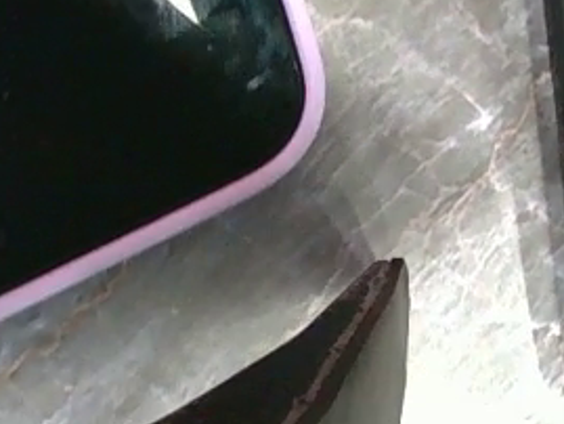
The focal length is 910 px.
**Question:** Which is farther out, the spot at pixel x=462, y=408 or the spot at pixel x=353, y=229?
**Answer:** spot at pixel x=462, y=408

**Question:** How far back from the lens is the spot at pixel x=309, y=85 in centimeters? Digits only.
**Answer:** 12.5

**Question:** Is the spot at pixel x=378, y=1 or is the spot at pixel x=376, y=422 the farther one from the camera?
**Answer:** spot at pixel x=378, y=1

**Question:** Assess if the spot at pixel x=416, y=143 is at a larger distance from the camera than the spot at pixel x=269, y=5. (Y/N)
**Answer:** Y

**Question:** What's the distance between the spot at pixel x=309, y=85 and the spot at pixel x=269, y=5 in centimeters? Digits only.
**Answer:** 1.2

